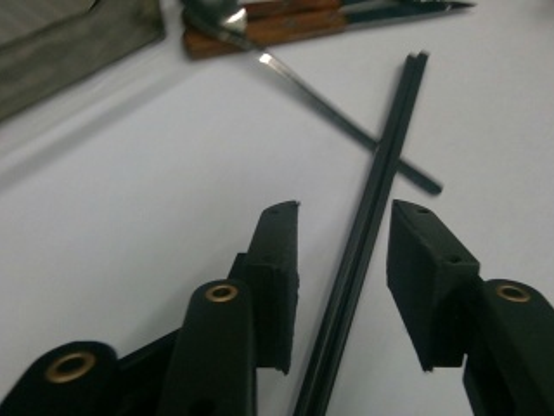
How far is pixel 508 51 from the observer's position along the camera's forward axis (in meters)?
0.239

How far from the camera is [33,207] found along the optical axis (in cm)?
15.9

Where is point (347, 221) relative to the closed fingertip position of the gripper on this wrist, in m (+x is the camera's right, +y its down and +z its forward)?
(0.012, -0.002, 0.053)

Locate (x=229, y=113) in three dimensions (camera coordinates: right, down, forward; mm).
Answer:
(-24, -48, 192)

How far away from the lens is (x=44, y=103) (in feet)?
0.615

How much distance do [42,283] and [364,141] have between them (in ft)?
0.493

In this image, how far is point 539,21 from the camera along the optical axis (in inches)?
10.30

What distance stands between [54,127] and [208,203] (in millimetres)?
82

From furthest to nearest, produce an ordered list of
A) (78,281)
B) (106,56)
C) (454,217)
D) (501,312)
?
(106,56), (454,217), (78,281), (501,312)

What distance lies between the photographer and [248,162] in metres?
0.178

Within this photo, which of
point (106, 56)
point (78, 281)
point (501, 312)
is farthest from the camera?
point (106, 56)

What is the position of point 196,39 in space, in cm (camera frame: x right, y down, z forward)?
(-4.3, -9.1, 20.5)

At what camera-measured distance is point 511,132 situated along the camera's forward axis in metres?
0.201

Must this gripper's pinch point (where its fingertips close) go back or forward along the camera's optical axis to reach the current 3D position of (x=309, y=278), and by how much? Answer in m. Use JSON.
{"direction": "forward", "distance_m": 0.038}

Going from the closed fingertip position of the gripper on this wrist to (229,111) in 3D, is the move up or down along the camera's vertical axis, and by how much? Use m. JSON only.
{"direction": "up", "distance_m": 0.056}

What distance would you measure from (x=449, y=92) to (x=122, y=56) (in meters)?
0.183

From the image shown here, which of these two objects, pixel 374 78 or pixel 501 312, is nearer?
pixel 501 312

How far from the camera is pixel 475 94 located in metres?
0.215

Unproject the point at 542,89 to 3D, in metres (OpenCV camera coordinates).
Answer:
(0.168, -0.075, 0.222)

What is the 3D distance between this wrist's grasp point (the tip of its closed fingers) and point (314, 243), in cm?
4.7

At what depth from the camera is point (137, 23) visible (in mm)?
199

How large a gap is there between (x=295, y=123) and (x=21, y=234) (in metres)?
0.126

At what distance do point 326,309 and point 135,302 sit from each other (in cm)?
7.1

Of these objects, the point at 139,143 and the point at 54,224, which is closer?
the point at 54,224

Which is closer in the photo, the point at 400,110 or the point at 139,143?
the point at 139,143

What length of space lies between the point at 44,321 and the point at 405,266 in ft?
0.408

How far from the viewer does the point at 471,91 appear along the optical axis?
216 millimetres
